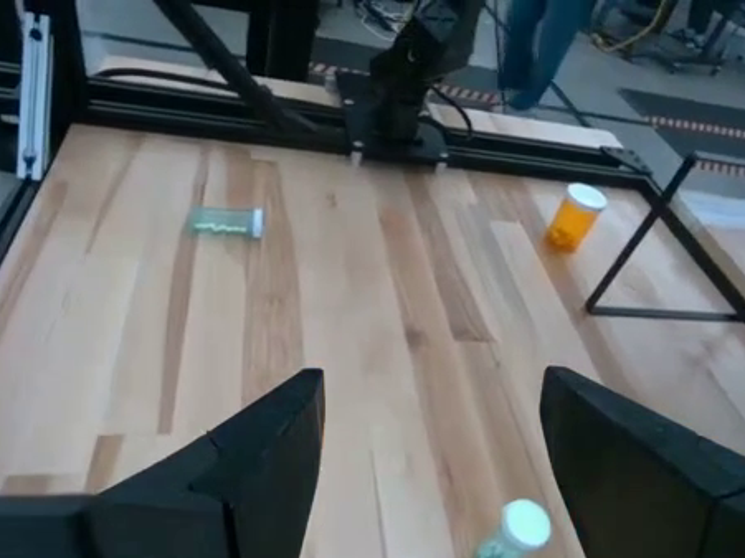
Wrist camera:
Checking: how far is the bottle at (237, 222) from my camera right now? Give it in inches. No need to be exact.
Looks like 20 inches.
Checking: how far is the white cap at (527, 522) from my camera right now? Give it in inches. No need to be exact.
Looks like 12 inches.
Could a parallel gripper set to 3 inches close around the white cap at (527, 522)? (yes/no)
yes
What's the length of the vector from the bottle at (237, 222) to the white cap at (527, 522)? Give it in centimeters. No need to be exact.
36 centimeters or so.
